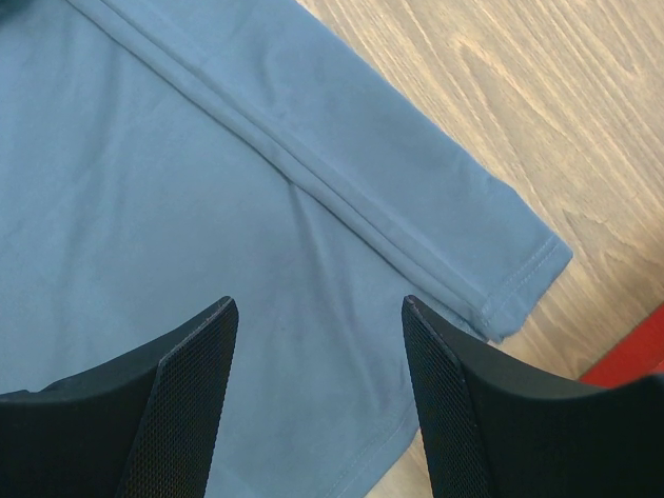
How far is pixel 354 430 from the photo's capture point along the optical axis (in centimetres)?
25.2

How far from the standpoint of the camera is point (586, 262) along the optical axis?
276mm

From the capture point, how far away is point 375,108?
10.63 inches

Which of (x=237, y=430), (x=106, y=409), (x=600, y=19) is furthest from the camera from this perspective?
(x=600, y=19)

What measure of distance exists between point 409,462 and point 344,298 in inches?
4.34

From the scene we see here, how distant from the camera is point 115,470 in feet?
0.225

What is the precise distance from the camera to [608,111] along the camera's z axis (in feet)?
0.941

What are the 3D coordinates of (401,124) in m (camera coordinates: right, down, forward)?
(0.045, -0.081, 0.270)

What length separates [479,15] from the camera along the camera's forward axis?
0.933 ft

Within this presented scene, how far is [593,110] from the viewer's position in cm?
28.6

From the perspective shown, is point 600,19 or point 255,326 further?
point 600,19

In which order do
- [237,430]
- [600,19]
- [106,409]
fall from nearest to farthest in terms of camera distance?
[106,409]
[237,430]
[600,19]

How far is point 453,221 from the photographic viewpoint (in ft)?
0.878

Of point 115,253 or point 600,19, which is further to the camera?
point 600,19

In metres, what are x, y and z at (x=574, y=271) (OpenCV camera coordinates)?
(0.163, 0.015, 0.274)

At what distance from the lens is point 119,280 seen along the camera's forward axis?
249 millimetres

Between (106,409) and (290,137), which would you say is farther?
(290,137)

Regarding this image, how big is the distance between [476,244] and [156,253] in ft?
0.662

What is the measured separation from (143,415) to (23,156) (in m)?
0.246

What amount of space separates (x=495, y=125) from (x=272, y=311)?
0.193 m

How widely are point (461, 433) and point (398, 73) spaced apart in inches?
9.76

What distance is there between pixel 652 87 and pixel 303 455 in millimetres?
347

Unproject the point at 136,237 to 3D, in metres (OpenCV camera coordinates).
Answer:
(-0.119, -0.007, 0.252)
